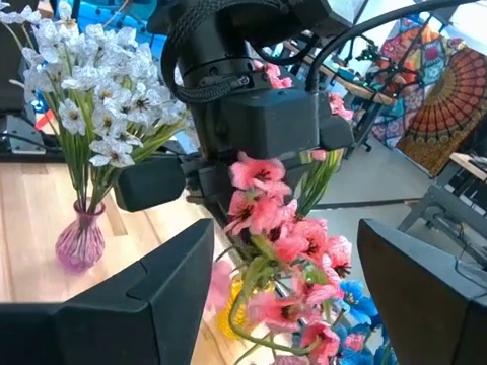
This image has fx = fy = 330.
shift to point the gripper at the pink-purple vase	25.6 cm to the left and 17.6 cm down
